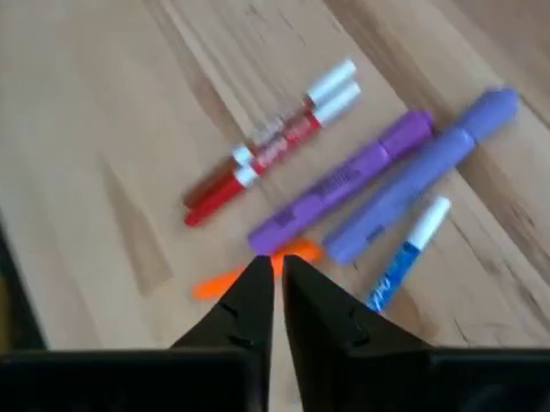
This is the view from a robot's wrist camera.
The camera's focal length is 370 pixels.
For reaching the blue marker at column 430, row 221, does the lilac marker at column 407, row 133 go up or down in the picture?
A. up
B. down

B. down

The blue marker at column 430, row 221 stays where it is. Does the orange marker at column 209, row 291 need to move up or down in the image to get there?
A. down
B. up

B. up

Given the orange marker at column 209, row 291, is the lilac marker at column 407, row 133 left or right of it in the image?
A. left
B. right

B. right

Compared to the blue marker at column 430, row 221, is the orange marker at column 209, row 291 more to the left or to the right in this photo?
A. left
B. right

A. left

